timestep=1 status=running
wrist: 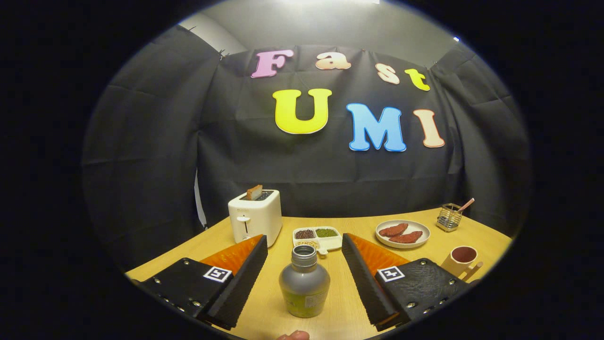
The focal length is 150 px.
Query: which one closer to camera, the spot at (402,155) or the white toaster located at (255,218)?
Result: In this photo, of the spot at (402,155) and the white toaster located at (255,218), the one closer to the camera is the white toaster located at (255,218).
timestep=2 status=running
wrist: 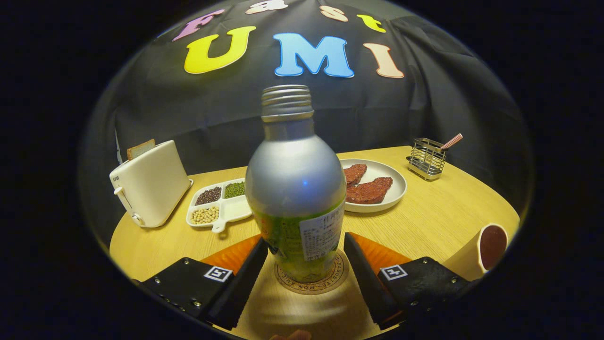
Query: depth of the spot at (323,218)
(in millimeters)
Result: The spot at (323,218) appears at a camera distance of 77mm.
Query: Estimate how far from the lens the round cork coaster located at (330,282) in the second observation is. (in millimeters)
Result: The range from the camera to the round cork coaster located at (330,282) in the second observation is 122mm.
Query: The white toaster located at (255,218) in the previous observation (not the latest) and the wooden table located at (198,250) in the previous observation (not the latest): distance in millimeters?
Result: The real-world distance between the white toaster located at (255,218) in the previous observation (not the latest) and the wooden table located at (198,250) in the previous observation (not the latest) is approximately 229mm.
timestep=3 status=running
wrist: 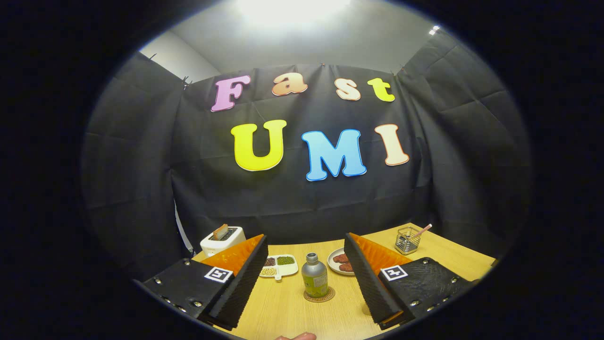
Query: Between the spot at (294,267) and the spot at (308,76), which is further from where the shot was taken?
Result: Comparing how far the spot at (308,76) and the spot at (294,267) are from the camera, the farther is the spot at (308,76).
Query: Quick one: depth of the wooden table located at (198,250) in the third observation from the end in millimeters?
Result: Measured from the camera, the wooden table located at (198,250) in the third observation from the end is 312mm away.
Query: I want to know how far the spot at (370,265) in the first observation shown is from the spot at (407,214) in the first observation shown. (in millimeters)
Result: The spot at (370,265) in the first observation shown and the spot at (407,214) in the first observation shown are 661mm apart.
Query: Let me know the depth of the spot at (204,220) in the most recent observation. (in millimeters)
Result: Looking through the camera, the spot at (204,220) in the most recent observation is about 720mm away.
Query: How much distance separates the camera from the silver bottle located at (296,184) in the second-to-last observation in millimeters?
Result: The silver bottle located at (296,184) in the second-to-last observation appears at a camera distance of 70mm.
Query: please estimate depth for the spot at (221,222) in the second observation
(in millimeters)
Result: The spot at (221,222) in the second observation is at a depth of 204mm.
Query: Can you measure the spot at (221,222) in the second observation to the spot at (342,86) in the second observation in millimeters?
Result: The spot at (221,222) in the second observation and the spot at (342,86) in the second observation are 632mm apart.
